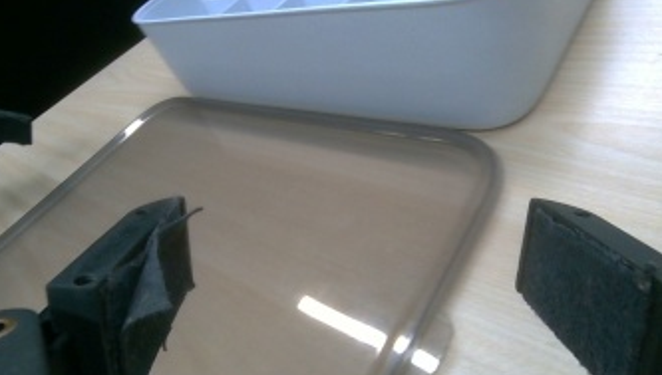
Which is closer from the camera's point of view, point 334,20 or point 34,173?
point 334,20

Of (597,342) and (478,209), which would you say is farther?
(478,209)

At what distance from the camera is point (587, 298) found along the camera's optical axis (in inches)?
3.10

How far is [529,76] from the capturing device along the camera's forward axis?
0.22 m

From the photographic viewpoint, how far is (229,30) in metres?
0.29

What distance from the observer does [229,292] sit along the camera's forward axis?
211mm

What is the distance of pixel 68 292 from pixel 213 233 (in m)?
0.19

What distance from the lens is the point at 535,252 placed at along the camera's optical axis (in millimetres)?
93

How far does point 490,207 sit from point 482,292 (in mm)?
45

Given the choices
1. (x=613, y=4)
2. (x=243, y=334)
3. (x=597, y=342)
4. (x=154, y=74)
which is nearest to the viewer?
(x=597, y=342)

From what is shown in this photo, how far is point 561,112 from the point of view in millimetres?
235

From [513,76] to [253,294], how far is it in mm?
166

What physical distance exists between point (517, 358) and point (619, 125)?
0.13m

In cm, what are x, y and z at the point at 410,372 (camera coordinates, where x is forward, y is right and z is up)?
(16.4, 3.0, -7.0)

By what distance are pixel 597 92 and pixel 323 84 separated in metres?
0.15

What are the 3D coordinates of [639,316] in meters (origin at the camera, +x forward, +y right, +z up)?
(0.068, 0.047, -0.020)

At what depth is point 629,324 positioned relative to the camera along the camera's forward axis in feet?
0.23

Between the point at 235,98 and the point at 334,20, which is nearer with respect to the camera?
the point at 334,20

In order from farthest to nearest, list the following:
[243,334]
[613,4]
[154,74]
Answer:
[154,74], [613,4], [243,334]

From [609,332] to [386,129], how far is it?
0.651 feet

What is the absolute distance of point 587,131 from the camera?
0.726 feet

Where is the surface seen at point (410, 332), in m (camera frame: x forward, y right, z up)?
(0.175, 0.032, -0.058)

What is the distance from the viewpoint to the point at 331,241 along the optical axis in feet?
0.70
